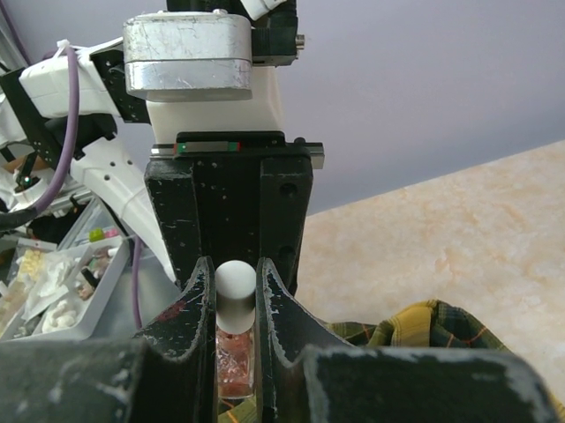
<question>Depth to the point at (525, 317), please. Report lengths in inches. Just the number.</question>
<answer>17.5</answer>
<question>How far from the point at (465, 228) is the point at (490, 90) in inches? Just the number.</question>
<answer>11.0</answer>
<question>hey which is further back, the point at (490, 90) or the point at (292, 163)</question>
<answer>point at (490, 90)</answer>
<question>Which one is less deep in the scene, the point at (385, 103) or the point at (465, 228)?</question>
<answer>point at (465, 228)</answer>
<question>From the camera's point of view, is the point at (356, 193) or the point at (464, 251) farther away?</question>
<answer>point at (356, 193)</answer>
